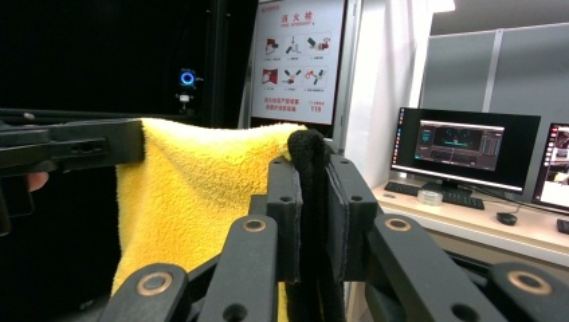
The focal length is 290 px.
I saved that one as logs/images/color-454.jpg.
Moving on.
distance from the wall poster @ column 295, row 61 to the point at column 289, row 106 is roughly 0.2 meters
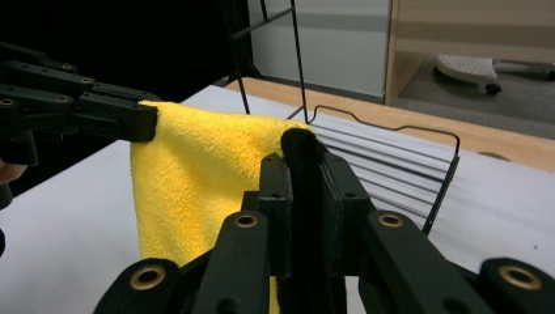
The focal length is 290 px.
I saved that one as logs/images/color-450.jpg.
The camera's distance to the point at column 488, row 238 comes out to 0.3 meters.
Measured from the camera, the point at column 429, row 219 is 0.3 meters away.
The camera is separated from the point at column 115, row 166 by 0.5 meters.
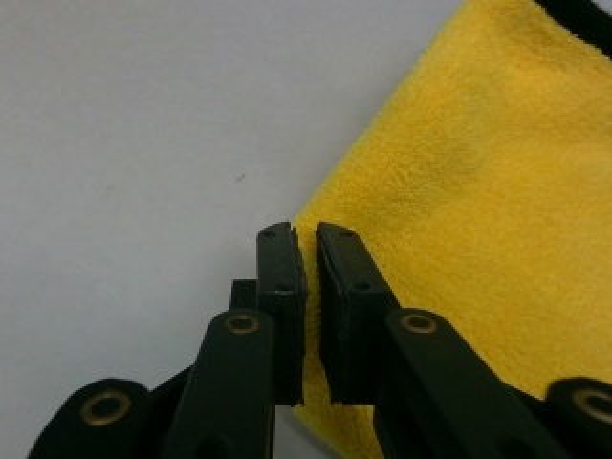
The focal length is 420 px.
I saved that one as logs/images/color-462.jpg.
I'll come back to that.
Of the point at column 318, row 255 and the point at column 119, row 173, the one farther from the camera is the point at column 119, row 173.
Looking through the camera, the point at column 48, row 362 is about 0.1 meters away.
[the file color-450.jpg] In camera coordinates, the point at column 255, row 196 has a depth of 0.1 meters.
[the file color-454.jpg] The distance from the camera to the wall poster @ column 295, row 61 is 1.5 meters.
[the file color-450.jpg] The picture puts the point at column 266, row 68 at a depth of 1.9 meters.
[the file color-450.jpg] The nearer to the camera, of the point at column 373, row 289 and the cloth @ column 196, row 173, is the point at column 373, row 289.
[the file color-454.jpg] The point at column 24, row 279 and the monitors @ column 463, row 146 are 2.1 meters apart.
